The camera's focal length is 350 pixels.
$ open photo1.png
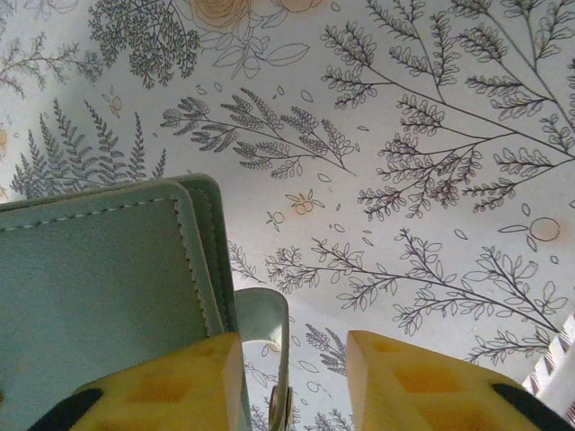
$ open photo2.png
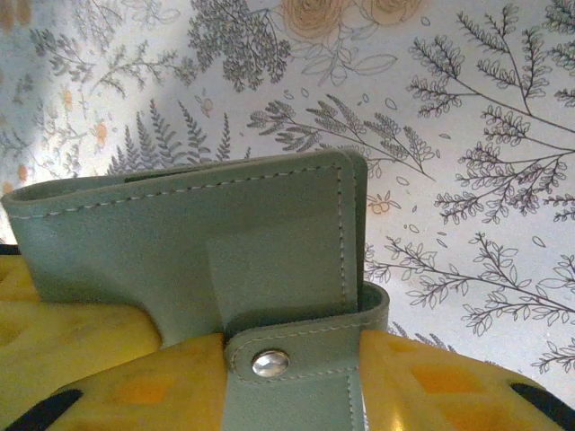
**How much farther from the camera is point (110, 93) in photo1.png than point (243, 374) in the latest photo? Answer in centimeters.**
11.6 centimeters

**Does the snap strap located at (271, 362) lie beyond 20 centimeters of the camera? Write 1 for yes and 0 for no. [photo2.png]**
0

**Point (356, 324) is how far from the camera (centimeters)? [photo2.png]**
About 8.8 centimeters

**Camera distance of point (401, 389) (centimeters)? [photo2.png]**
About 6.3 centimeters

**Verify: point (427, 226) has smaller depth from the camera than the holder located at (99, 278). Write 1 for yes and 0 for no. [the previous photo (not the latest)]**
0

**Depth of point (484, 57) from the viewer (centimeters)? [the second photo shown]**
About 14.3 centimeters

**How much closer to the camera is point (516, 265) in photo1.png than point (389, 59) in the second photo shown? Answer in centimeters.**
3.1 centimeters

